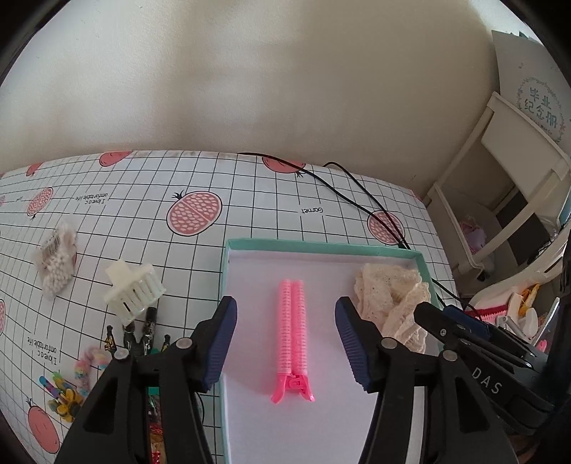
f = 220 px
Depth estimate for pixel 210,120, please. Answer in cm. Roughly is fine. 32cm
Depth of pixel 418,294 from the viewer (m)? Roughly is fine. 0.18m
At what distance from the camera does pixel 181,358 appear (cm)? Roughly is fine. 7cm
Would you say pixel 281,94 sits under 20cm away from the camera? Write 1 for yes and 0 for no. 0
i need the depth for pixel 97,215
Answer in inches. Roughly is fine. 8in
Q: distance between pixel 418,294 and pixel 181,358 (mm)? 201mm
